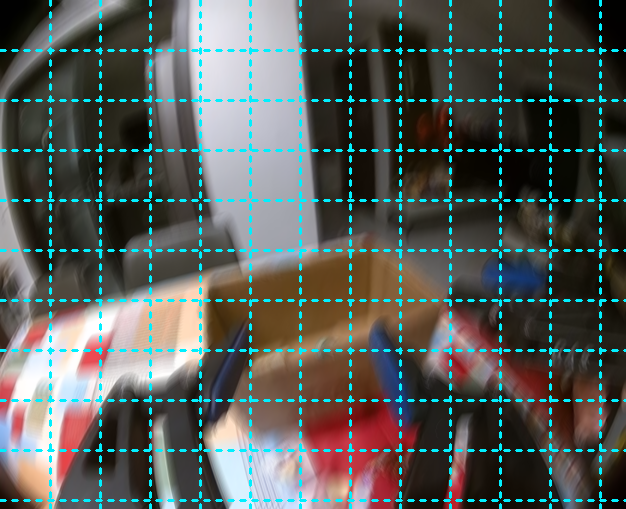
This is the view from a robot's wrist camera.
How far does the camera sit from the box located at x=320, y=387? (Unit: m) 0.21
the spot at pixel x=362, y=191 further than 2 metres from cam Yes
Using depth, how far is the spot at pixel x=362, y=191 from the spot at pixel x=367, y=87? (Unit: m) 1.36
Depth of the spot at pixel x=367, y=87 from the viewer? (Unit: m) 2.11
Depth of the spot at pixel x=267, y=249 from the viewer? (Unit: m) 1.46
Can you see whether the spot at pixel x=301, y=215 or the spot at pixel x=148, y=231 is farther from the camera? spot at pixel x=148, y=231
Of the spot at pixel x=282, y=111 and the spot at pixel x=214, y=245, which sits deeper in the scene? spot at pixel x=282, y=111
